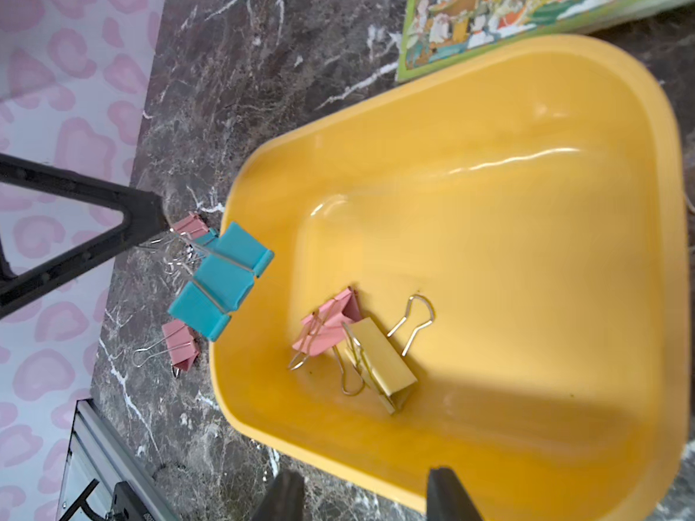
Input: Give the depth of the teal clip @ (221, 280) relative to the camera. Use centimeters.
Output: 18.3 cm
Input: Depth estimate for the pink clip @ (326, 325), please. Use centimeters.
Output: 25.1 cm
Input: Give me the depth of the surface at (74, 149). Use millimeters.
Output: 593 mm
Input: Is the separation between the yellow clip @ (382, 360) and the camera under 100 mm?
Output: no
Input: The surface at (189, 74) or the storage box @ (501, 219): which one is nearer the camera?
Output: the storage box @ (501, 219)
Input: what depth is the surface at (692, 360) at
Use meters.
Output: 0.149 m
